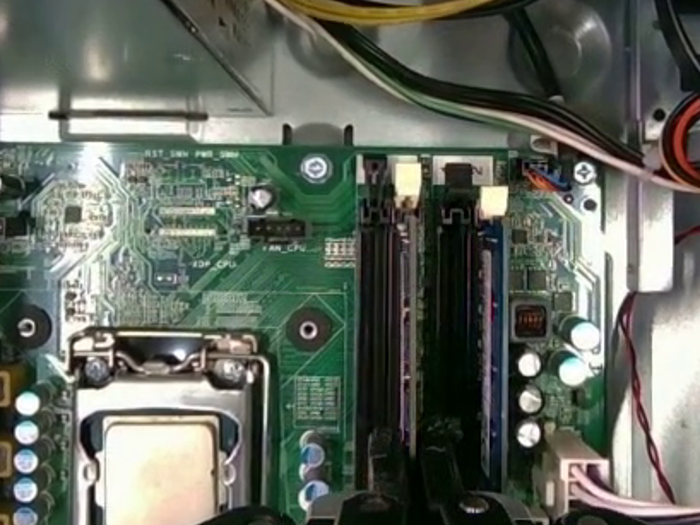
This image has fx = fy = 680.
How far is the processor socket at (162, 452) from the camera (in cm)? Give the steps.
Physical size ~ 5.0 cm
Edge pixels: (74, 454), (267, 451)
Size in pixels = sqrt((267 - 74)**2 + (454 - 451)**2) = 193 px
Distance from the camera = focal length * physical size / size in pixels = 680 * 5.0 / 193 = 17.6 cm
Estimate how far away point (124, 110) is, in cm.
18.4
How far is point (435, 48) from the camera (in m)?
0.20
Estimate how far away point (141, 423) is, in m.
0.18
